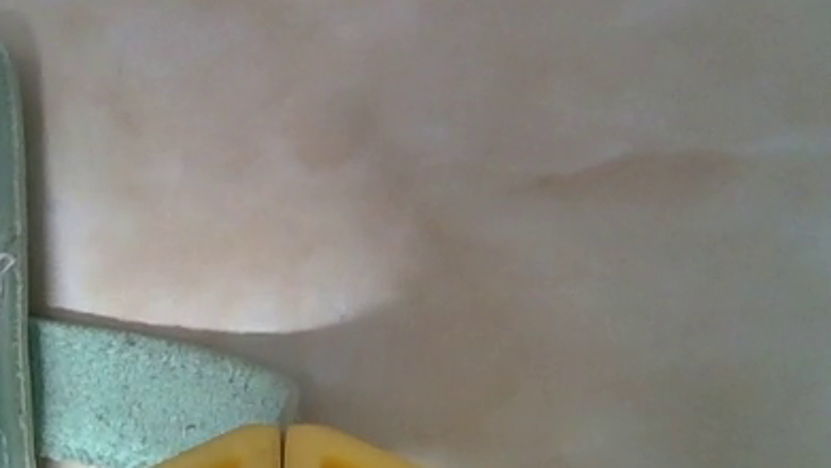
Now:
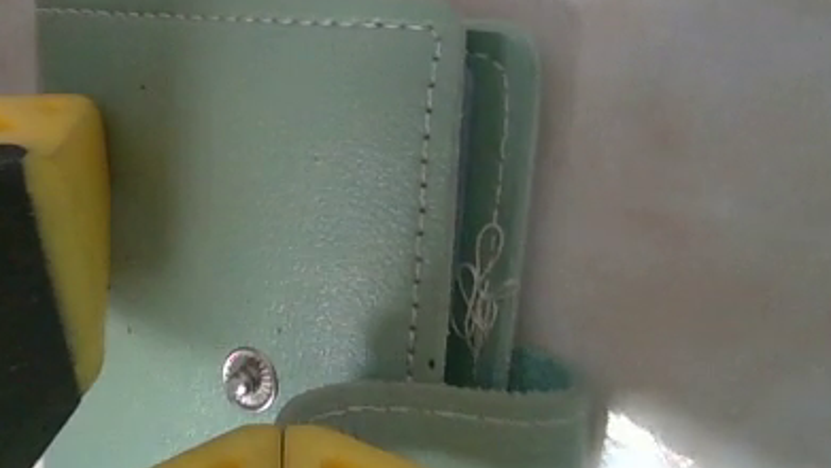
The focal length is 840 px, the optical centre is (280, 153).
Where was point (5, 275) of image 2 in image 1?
moved
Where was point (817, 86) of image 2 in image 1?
[217, 67]
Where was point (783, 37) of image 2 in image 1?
[191, 30]
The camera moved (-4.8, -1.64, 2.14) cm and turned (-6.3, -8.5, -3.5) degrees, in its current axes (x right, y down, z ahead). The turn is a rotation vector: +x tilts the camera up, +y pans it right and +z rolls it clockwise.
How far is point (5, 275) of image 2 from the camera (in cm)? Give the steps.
Match in image 1: it moved, so can't triangulate
Depth ≈ 9.0 cm
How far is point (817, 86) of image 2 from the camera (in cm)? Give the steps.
Match in image 1: (217, 67)
Lens distortion: small
Without the rotation = (217, 67) rotated by (6.3, 8.5, 3.5) degrees = (350, -28)
Parallax in x = 350 − 817 = -467 px
Pixels from centre = 350 − 280 = 70 px
Depth = (focal length × move right − pixels from centre × move ahead) ÷ parallax = (840 × (-4.8) − 70 × 2.14) ÷ (-467) = (-4032 − 149.8) ÷ (-467) = -4181.8 ÷ (-467) = 9.0 cm
